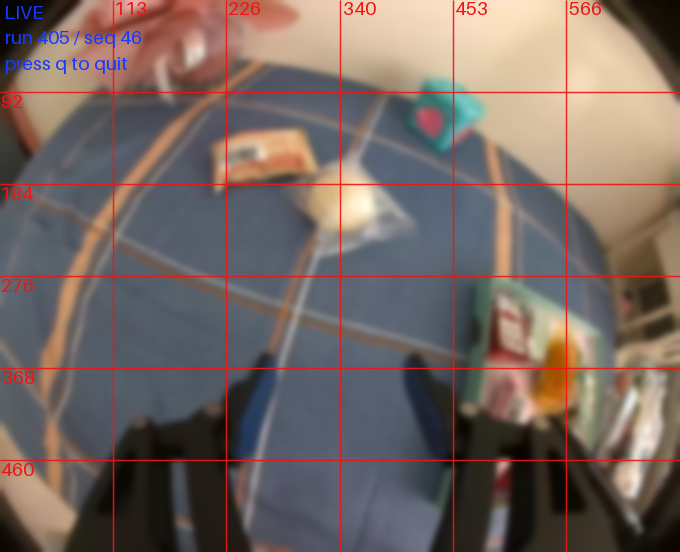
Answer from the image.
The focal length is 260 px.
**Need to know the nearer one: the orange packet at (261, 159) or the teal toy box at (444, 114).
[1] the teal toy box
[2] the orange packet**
2

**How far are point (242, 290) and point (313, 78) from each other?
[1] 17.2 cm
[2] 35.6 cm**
2

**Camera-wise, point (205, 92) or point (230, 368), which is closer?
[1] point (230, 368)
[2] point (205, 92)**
1

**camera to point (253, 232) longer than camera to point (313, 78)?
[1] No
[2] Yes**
1

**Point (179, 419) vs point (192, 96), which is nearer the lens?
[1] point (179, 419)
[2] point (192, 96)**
1

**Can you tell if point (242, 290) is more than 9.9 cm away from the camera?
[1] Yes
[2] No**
1

